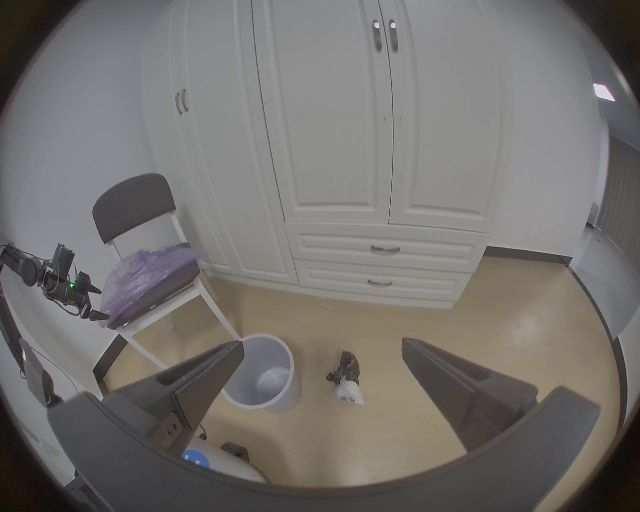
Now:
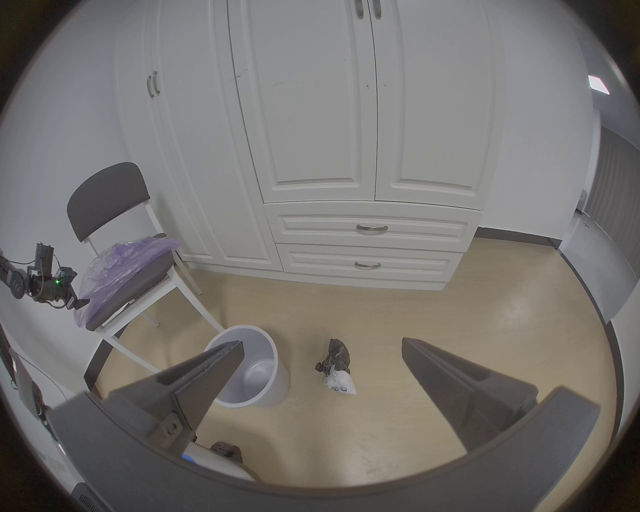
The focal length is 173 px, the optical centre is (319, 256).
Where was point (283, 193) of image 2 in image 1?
[304, 213]
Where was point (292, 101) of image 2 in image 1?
[315, 130]
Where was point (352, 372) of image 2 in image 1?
[361, 383]
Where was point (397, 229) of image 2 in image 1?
[409, 250]
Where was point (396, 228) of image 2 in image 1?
[408, 249]
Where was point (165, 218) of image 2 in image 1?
[188, 228]
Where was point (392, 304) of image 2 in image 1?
[402, 320]
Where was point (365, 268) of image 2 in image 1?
[377, 285]
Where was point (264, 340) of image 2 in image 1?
[281, 349]
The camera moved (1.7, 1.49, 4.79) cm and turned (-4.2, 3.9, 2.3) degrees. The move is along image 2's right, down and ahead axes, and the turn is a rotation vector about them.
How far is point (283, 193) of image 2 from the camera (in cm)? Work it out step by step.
Match in image 1: (304, 213)
Lens distortion: small
Corrected for the turn = (304, 213) rotated by (4.2, -3.9, -2.3) degrees = (290, 200)
Disparity in x = 290 − 283 = 7 px, too small to triangulate
Estimated depth ≈ 57.6 cm
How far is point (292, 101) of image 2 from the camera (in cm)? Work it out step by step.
Match in image 1: (315, 130)
Lens distortion: too large to triangulate
Estimated depth ≈ 37.9 cm
